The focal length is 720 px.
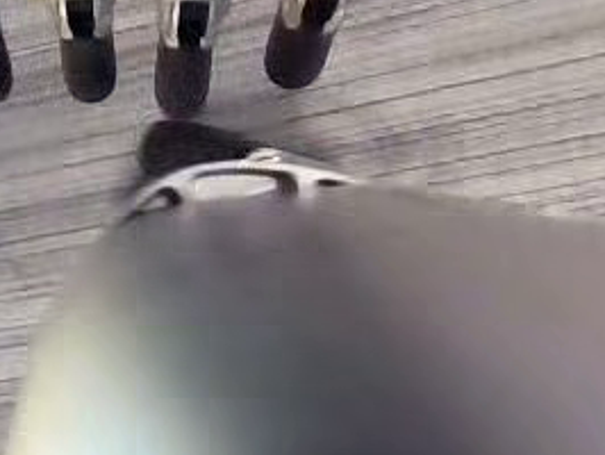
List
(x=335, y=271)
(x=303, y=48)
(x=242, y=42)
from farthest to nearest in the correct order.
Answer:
(x=242, y=42) → (x=303, y=48) → (x=335, y=271)

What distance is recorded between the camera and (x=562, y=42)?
575 millimetres

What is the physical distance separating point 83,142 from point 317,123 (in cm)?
18.7

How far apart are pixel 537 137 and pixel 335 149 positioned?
0.449ft

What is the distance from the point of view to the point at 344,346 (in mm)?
104

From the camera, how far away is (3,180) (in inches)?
22.41

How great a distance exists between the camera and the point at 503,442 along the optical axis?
3.58 inches

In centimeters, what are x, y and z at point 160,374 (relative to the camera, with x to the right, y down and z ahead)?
(-1.9, 2.0, 9.9)

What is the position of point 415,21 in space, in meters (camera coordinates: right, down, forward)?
(0.080, -0.152, 0.565)

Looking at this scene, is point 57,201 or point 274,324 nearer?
point 274,324

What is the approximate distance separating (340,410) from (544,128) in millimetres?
517

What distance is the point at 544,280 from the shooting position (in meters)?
0.13

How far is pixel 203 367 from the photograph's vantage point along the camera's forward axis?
10.0 cm

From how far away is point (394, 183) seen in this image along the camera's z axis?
1.861 feet

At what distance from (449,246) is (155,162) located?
454 millimetres

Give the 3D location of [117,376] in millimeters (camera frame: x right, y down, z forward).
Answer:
(-26, 21, 100)

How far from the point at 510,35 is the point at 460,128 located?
2.96 inches

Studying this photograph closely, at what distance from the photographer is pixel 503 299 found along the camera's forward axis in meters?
0.12

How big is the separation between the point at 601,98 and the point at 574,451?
1.740ft

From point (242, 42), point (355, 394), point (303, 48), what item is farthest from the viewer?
point (242, 42)

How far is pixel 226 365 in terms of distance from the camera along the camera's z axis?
0.329ft

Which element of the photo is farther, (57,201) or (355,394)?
(57,201)

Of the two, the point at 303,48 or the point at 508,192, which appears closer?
the point at 303,48
